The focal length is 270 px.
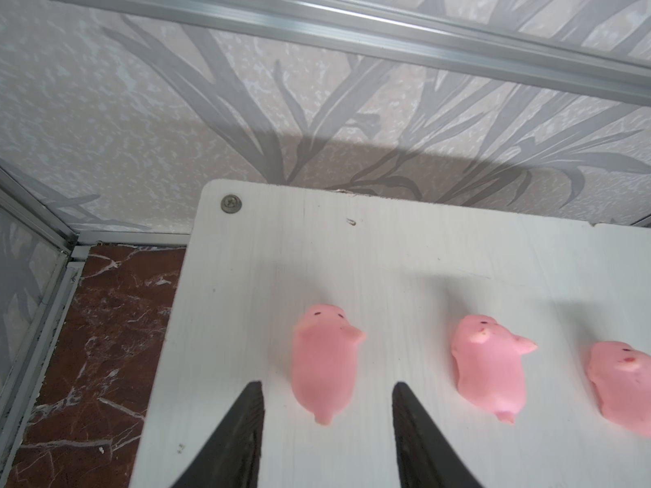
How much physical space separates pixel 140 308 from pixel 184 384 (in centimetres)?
41.7

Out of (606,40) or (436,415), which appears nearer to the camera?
(436,415)

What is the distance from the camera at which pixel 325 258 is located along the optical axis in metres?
0.170

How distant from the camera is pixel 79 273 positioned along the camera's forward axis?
485 mm

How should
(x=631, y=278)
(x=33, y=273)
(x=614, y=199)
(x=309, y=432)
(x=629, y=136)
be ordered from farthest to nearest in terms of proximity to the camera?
(x=614, y=199) → (x=33, y=273) → (x=629, y=136) → (x=631, y=278) → (x=309, y=432)

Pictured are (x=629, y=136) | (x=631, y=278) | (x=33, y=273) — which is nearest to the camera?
(x=631, y=278)

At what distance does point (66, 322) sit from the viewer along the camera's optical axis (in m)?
0.440

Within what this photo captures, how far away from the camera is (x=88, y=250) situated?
1.660 ft

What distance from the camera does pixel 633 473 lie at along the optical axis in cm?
14.5

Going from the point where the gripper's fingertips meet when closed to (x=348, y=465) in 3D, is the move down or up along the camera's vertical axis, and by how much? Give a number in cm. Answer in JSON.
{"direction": "down", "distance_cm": 4.4}

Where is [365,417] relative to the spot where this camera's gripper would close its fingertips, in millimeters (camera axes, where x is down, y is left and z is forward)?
(30, -18, 41)

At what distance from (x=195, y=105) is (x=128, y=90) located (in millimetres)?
67

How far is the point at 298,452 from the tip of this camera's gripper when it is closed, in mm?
51

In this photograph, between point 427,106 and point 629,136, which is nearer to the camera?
point 427,106

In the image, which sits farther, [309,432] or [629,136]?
[629,136]

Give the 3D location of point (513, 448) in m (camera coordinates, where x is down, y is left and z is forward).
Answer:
(0.100, -0.098, 0.141)

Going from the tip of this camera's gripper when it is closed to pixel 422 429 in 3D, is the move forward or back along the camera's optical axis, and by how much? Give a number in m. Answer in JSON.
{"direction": "back", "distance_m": 0.024}

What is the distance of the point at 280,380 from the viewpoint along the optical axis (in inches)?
5.37

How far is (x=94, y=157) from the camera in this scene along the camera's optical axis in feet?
1.256

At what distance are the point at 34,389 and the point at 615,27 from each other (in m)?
0.830

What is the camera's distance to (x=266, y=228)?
17.2 cm

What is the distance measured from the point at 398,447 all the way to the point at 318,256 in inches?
4.01

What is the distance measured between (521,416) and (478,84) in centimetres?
33.0

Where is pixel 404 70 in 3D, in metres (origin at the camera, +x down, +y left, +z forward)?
(-0.182, -0.089, 0.305)

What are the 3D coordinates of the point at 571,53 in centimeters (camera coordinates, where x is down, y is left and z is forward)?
(-18.6, -25.8, 27.9)

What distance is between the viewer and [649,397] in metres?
0.140

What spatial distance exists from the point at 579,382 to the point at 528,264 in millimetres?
73
